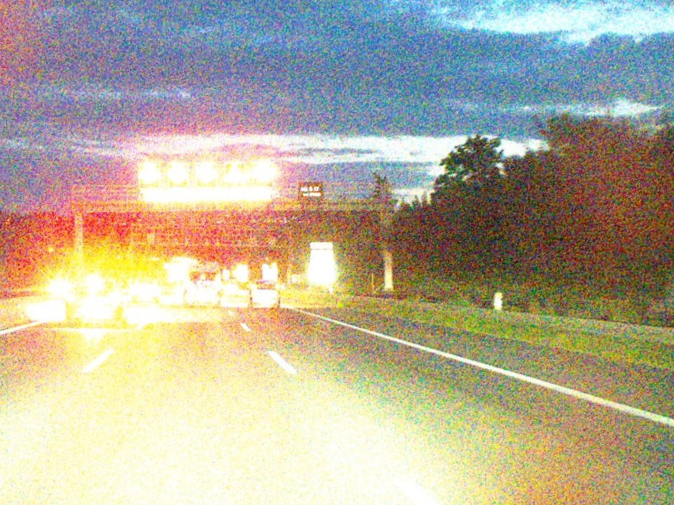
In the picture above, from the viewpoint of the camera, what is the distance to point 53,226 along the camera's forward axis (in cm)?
5898

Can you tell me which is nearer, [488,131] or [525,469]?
[525,469]

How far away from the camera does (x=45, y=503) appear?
8.25m

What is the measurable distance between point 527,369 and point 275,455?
1274 cm

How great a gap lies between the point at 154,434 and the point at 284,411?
2613 mm

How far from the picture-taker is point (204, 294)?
66226 millimetres

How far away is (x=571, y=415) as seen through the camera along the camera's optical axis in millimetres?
14956

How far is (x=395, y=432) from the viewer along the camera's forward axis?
1290cm

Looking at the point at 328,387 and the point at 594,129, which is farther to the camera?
the point at 594,129

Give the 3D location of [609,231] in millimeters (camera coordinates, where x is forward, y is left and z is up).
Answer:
(42709, -9053, 650)

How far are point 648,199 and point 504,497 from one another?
31826 millimetres

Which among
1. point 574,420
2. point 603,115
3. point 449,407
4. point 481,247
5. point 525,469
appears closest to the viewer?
point 525,469

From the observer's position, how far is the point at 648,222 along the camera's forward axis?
3969 centimetres

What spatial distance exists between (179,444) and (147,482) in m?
2.27

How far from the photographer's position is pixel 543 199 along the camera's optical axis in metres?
48.7

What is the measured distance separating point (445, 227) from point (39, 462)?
57.2 metres

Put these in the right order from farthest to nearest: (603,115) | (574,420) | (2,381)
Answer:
(603,115) > (2,381) > (574,420)

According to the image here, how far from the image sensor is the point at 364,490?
9.10 metres

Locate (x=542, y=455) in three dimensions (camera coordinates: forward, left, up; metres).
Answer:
(11.29, -1.83, -1.73)

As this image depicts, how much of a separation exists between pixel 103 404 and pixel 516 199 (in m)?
39.6

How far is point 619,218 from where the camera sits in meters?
42.1

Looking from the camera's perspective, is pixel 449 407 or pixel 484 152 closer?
pixel 449 407

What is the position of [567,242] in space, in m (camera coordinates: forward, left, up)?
(48.97, -8.81, 0.36)
